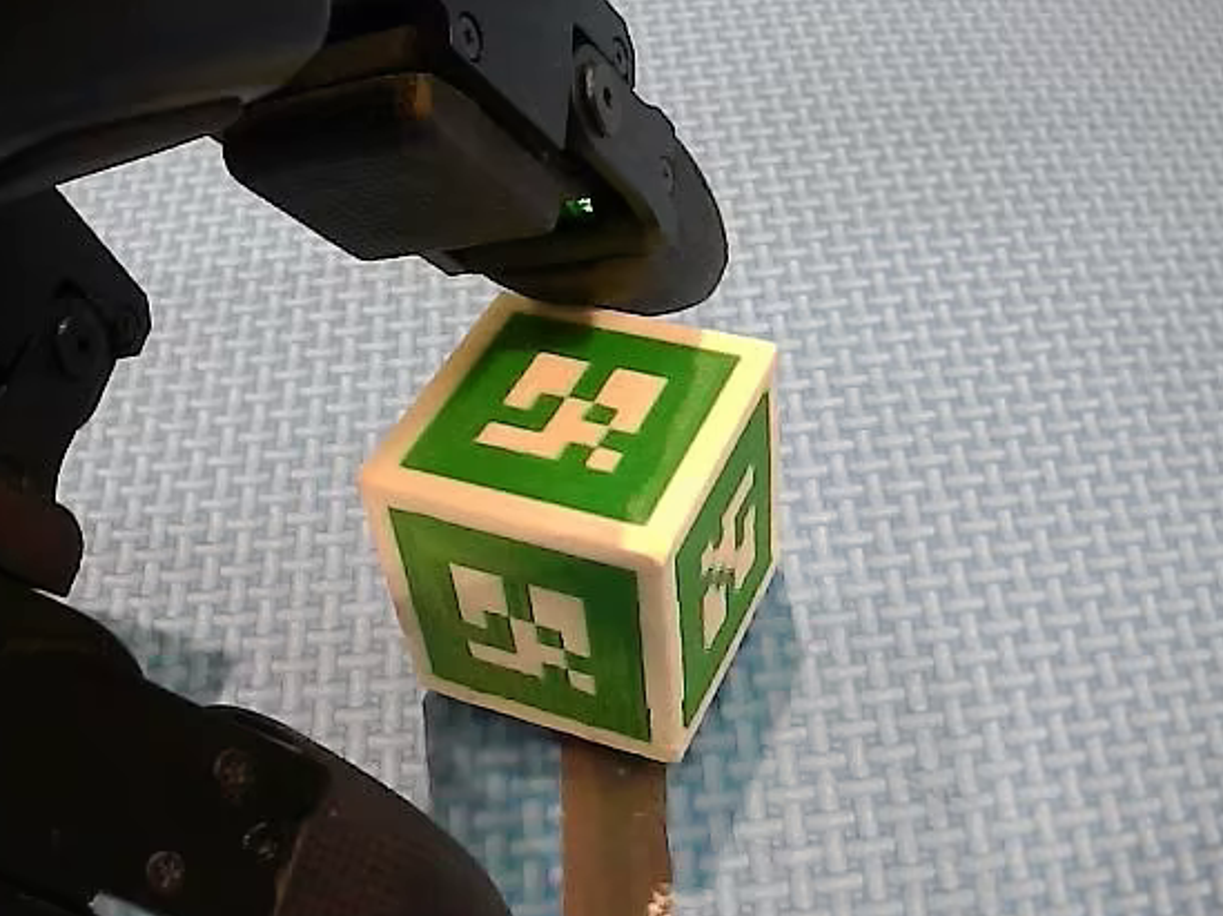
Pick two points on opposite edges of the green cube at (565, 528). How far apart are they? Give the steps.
True span ≈ 4.2 cm
Edges: (513, 713), (627, 314)
Apparent span = √((627 - 513)² + (713 - 314)²) = 415 px
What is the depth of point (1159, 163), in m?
0.20
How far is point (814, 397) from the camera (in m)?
0.18
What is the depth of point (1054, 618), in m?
0.16
